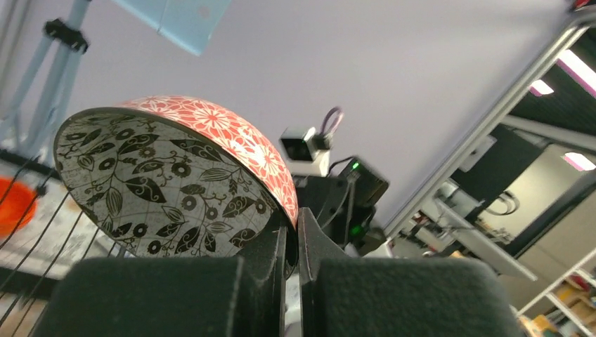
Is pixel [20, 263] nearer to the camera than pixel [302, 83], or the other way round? Pixel [20, 263].
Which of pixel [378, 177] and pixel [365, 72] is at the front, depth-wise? Pixel [378, 177].
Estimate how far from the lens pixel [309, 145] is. 37.3 centimetres.
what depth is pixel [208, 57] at 68.6 centimetres.
